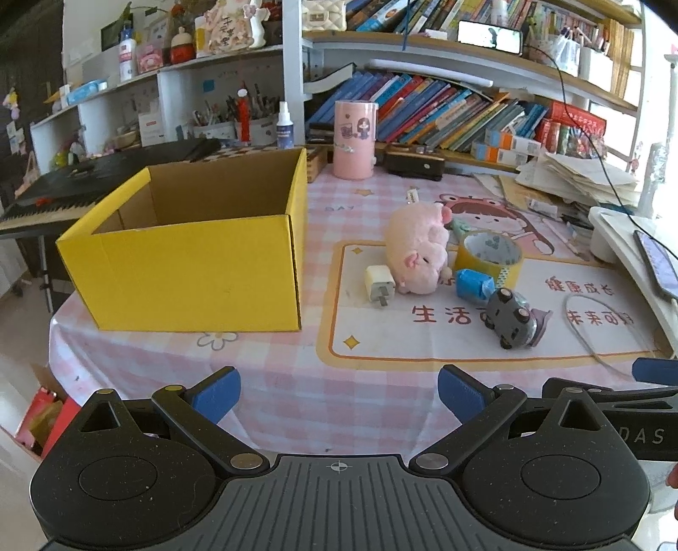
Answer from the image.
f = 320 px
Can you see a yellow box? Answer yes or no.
Yes.
